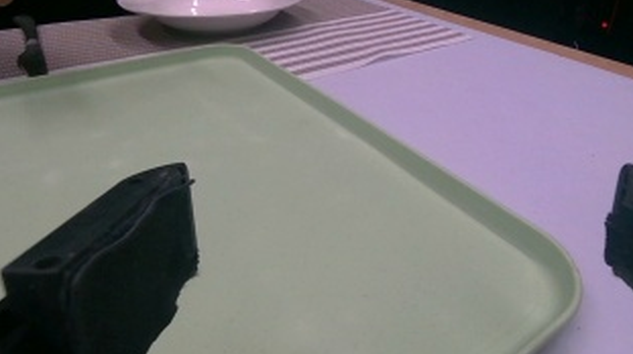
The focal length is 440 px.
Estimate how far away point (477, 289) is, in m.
0.188
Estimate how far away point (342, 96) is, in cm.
36.1
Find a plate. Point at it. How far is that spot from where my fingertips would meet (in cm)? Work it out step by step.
Where the fingertips would meet: pixel (396, 176), depth ≈ 11.2 cm
Plate: pixel (212, 1), depth ≈ 57.3 cm
Forward = object depth - fingertip depth = 57.3 - 11.2 = 46.1 cm
Right of the fingertips ≈ -20.2 cm
Down from the fingertips ≈ -20.0 cm
Total distance = √(forward² + right² + down²) = √(46.1² + (-20.2)² + (-20.0)²) = 54.2 cm
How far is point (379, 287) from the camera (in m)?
0.188
